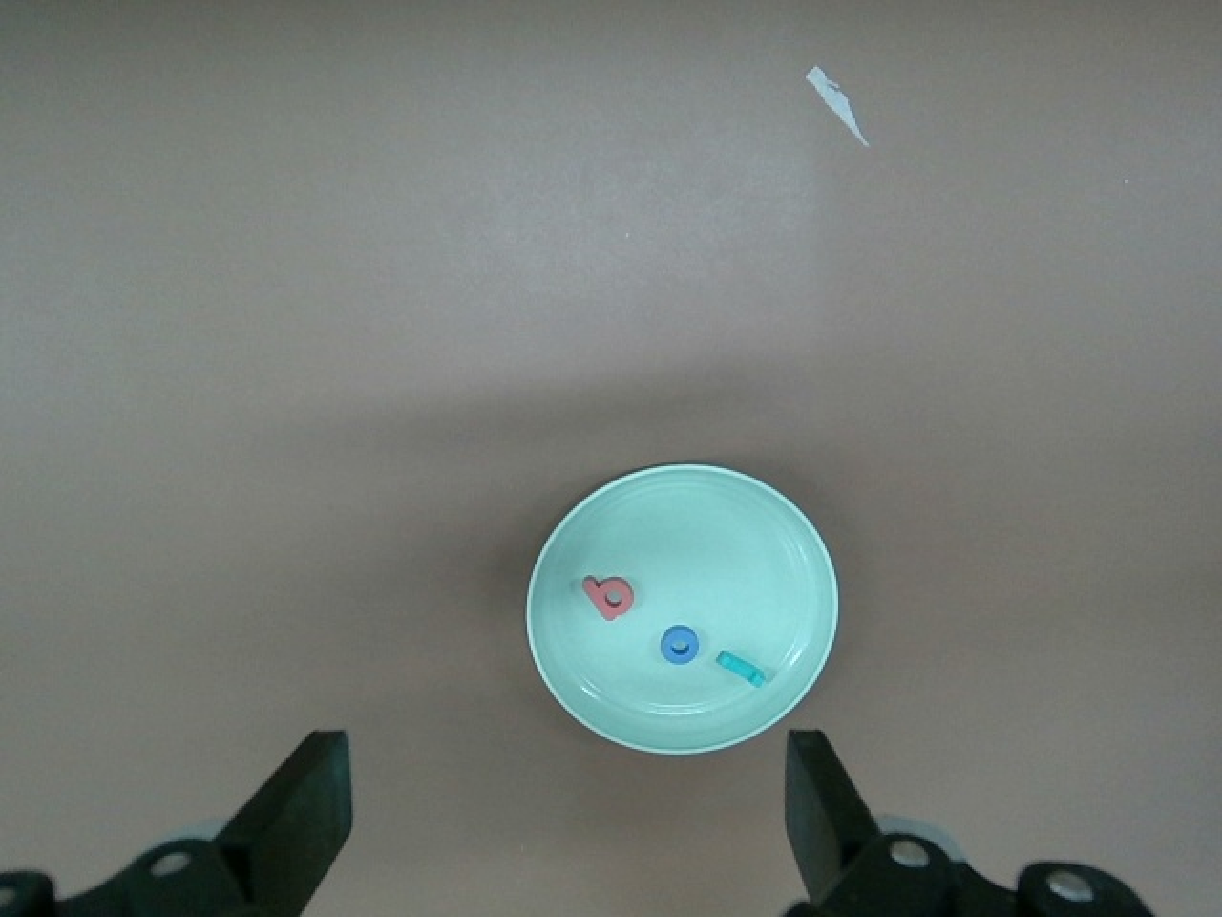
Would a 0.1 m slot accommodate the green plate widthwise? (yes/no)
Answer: no
